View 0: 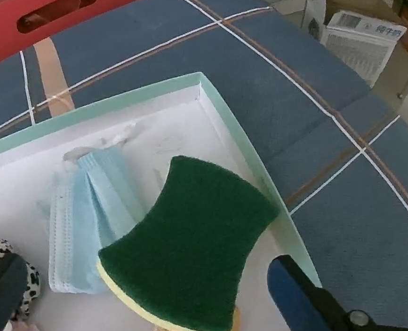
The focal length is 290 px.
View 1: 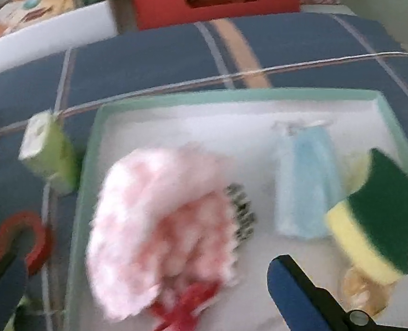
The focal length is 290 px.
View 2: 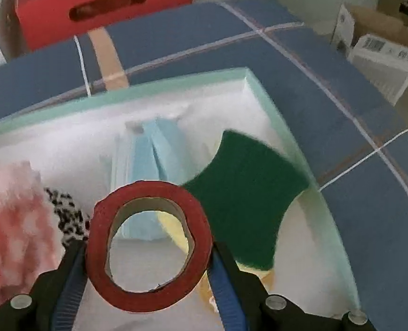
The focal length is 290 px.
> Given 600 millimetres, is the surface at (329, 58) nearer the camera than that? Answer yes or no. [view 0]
Yes
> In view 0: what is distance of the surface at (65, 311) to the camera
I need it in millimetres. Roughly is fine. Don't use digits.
One hundred fifty-nine millimetres
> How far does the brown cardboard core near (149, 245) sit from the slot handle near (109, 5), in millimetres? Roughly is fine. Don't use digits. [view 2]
Four hundred fifty-one millimetres
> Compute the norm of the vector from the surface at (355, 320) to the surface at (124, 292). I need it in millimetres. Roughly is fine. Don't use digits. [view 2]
Eighty-two millimetres
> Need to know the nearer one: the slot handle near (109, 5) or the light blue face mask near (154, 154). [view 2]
The light blue face mask
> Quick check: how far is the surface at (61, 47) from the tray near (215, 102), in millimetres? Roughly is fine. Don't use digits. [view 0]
Two hundred twenty-six millimetres
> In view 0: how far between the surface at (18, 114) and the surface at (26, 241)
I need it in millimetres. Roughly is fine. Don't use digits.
One hundred forty-four millimetres
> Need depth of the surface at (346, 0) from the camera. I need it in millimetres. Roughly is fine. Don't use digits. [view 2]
One thousand eighty-nine millimetres
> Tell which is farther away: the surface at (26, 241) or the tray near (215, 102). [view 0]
The tray near (215, 102)
